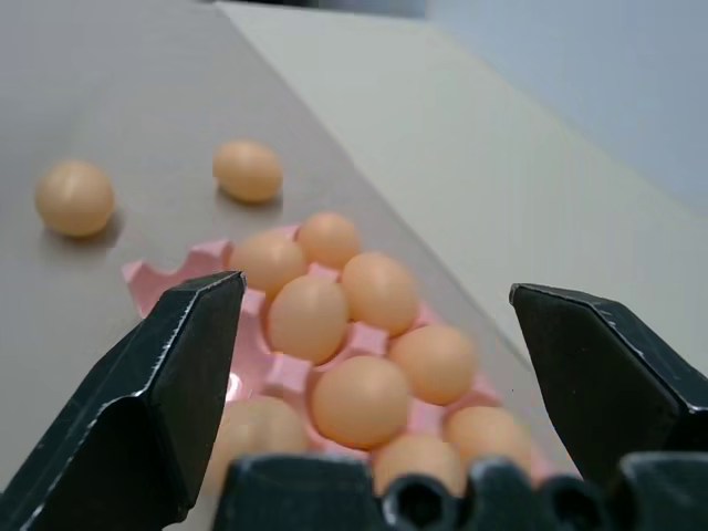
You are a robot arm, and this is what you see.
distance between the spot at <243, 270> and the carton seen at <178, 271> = 38 mm
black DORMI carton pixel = Not visible
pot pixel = No pot visible
